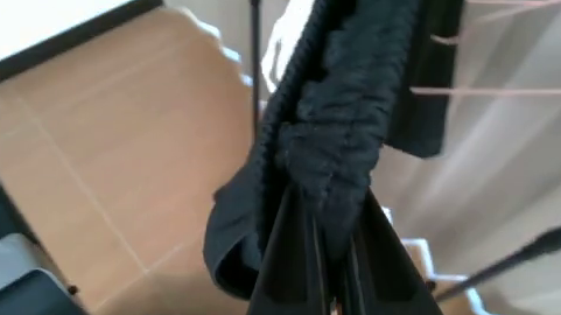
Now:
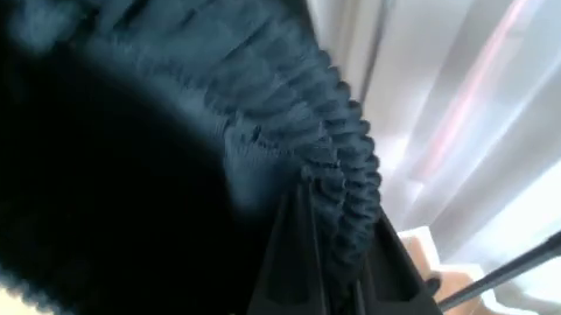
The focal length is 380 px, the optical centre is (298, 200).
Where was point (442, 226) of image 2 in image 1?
[439, 241]
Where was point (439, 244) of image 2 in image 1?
[434, 255]
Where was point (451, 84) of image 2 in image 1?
[457, 119]
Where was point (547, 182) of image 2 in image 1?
[530, 207]
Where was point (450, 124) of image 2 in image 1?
[454, 151]
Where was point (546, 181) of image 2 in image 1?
[529, 206]
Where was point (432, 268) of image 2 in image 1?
[428, 275]
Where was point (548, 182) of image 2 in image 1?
[531, 207]
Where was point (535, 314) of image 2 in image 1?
out of view
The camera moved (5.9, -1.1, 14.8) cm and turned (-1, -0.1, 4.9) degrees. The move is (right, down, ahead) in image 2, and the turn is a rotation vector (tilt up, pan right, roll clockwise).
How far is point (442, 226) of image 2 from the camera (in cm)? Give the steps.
Match in image 1: (439, 241)
Lens distortion: small
With the camera's turn undone = (439, 241) rotated by (1, 0.1, -4.9) degrees = (442, 222)
Shift in y = 222 - 226 = -4 px, too small to triangulate
Estimated depth ≈ 114.2 cm
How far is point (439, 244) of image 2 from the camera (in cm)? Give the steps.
Match in image 1: (434, 255)
Lens distortion: small
With the camera's turn undone = (434, 255) rotated by (1, 0.1, -4.9) degrees = (438, 236)
Shift in y = 236 - 244 = -8 px, too small to triangulate
Estimated depth ≈ 118.7 cm
